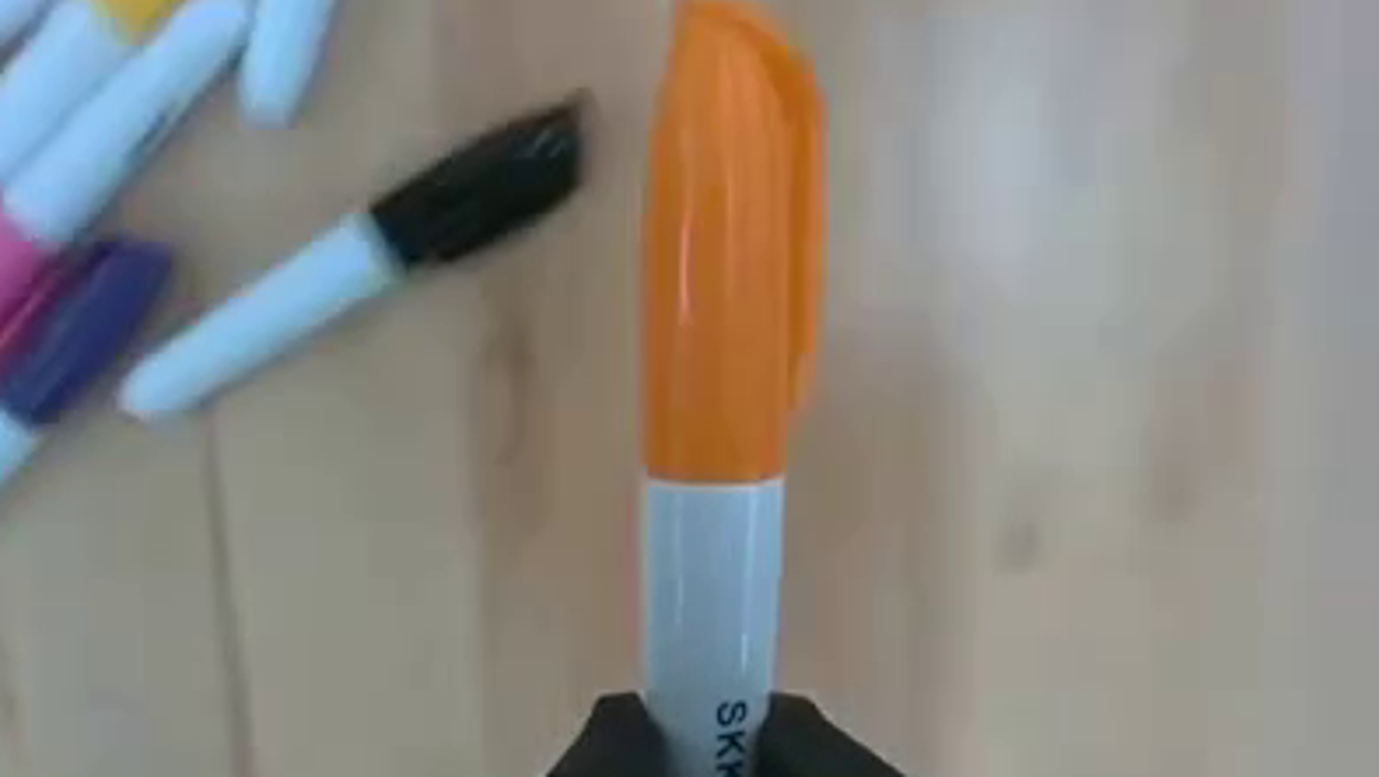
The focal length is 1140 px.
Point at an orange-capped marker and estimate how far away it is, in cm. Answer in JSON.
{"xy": [736, 173], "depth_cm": 8.4}
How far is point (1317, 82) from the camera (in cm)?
17.5
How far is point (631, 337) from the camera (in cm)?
18.8
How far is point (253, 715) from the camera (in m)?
0.206
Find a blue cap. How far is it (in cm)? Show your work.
Position in the image: (106, 295)
Edge pixels: (21, 418), (139, 244)
Apparent size = √((139 − 21)² + (418 − 244)²) = 210 px
Physical size ≈ 3.4 cm
Distance = focal length × physical size / apparent size = 1140 × 3.4 / 210 = 18.5 cm
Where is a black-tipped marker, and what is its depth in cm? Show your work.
Position in the image: (509, 173)
Edge pixels: (123, 386), (581, 138)
Apparent size = √((581 − 123)² + (386 − 138)²) = 521 px
Physical size ≈ 8.6 cm
Distance = focal length × physical size / apparent size = 1140 × 8.6 / 521 = 18.8 cm
